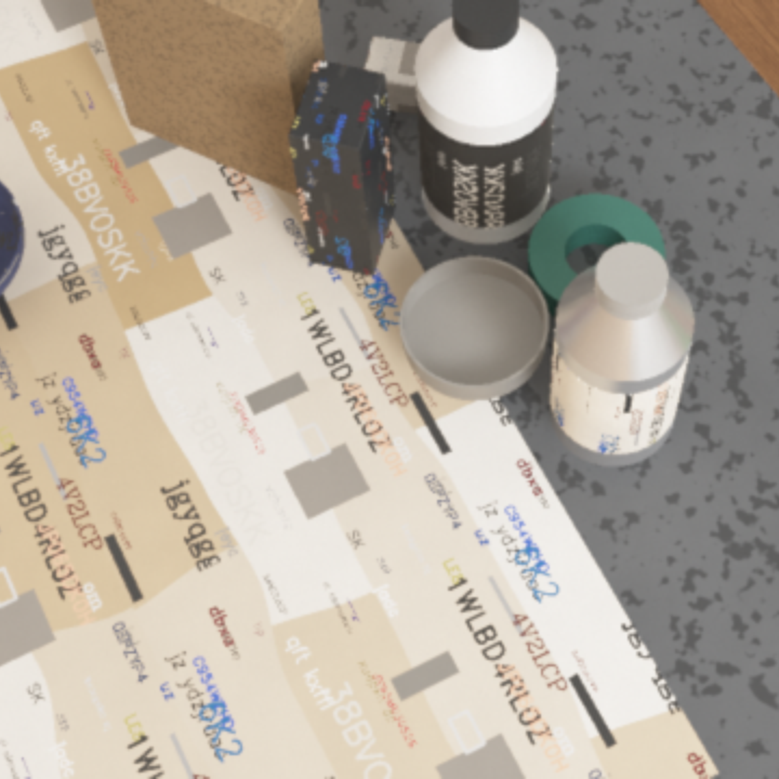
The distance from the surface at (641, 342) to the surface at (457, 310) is 0.15 m.
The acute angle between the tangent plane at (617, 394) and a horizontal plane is 90 degrees.
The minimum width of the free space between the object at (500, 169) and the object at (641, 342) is 0.08 m.
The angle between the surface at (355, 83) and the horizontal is 0 degrees.
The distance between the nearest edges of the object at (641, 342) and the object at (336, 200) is 0.11 m.
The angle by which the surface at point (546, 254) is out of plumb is 90 degrees.
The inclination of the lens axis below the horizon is 64 degrees.
